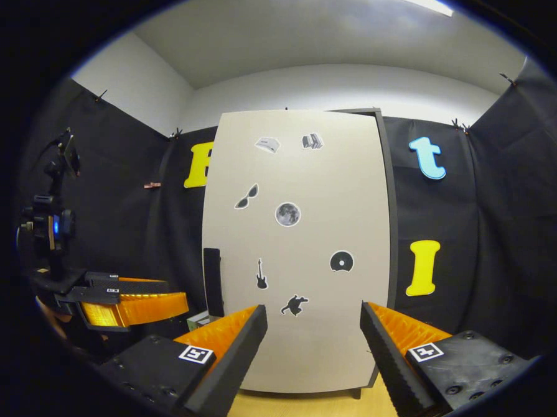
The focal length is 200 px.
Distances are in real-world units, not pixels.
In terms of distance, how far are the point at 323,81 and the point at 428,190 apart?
1271 mm

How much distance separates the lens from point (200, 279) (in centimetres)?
89.6

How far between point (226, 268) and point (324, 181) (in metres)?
0.253

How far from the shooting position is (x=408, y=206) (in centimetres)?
73.1

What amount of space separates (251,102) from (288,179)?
1422mm

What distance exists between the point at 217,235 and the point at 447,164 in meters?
1.038

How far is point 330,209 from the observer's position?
0.336 metres

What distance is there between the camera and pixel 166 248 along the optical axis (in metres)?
0.964

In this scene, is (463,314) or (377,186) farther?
(463,314)

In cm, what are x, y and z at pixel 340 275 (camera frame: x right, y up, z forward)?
(10.3, -13.1, 30.9)

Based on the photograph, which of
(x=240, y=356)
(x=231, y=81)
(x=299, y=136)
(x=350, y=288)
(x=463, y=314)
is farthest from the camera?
(x=231, y=81)

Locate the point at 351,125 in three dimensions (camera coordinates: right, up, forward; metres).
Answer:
(0.148, 0.203, 0.367)

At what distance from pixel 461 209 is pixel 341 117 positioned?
0.812 meters

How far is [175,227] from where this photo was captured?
0.974 meters

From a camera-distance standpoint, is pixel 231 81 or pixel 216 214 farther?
pixel 231 81

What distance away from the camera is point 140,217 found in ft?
3.140

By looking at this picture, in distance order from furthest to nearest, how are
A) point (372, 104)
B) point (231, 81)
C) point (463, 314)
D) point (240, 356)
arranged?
1. point (231, 81)
2. point (372, 104)
3. point (463, 314)
4. point (240, 356)

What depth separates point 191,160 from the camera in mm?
1043

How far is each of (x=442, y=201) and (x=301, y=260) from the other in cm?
80.4

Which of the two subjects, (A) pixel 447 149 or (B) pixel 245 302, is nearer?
(B) pixel 245 302

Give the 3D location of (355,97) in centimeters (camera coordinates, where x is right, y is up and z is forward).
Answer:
(52.1, 93.1, 117.2)

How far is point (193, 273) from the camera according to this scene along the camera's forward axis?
2.978 feet

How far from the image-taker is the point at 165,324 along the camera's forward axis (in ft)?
2.762
